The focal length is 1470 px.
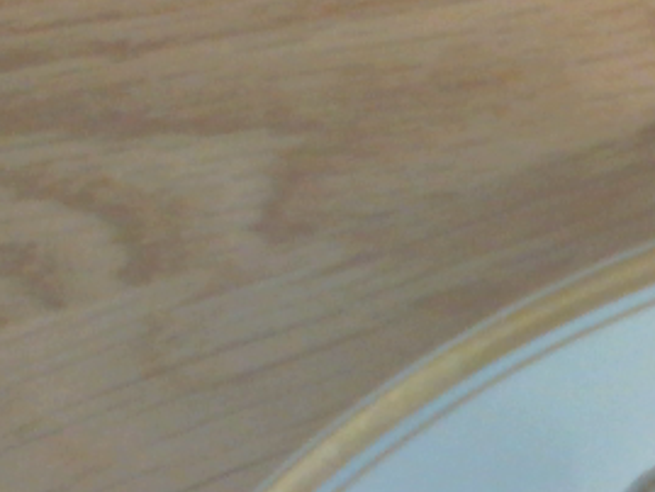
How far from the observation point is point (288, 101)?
0.20 m

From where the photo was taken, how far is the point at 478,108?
194mm

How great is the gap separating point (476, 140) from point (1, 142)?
6.4cm

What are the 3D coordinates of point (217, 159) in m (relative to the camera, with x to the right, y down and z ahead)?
(-0.015, -0.012, 0.198)

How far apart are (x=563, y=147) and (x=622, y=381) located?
0.127 feet

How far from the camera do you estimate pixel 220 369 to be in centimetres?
19.4

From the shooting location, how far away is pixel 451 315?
190 mm

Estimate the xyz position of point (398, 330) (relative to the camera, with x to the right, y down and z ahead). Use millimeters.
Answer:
(9, 11, 191)

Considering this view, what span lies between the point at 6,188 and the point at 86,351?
25 mm

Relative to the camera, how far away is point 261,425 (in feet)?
0.63

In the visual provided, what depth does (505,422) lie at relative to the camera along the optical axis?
0.545 feet

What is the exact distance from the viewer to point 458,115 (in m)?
0.19

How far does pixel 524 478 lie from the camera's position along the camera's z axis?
165mm

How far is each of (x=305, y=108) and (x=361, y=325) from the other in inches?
1.18

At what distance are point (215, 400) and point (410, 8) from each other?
0.190ft

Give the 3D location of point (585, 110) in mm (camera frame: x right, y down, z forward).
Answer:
(34, -18, 192)

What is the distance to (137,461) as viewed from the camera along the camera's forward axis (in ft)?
0.64
